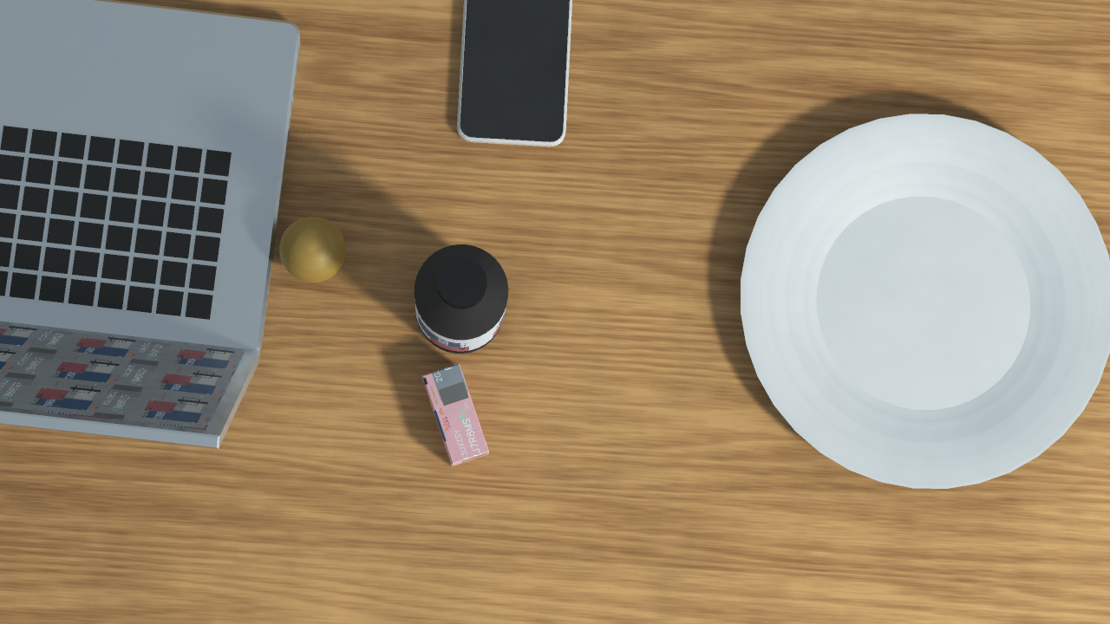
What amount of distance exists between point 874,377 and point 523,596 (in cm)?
27.2

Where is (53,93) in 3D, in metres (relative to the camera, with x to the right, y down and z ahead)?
(-0.328, -0.143, 1.553)

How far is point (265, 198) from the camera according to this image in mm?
1552

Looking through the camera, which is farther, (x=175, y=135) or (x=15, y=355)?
(x=175, y=135)

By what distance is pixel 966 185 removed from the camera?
5.183 feet

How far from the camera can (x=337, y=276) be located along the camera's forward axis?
5.118 ft

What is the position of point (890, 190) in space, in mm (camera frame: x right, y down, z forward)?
(223, -81, 1579)

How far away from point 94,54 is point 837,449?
55.1cm

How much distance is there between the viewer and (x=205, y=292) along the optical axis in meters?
1.54

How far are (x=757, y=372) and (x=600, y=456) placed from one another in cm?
11.6

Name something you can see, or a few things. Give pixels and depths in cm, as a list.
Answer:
- ball [312,250]: 151.8 cm
- plate [927,301]: 157.3 cm

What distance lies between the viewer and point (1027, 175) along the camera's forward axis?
157.5 centimetres

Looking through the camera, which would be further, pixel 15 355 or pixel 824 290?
pixel 824 290

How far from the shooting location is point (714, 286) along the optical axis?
1.57 m

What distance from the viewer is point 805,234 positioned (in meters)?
1.57

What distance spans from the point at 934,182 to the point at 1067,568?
26.9 cm

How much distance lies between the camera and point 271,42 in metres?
1.56
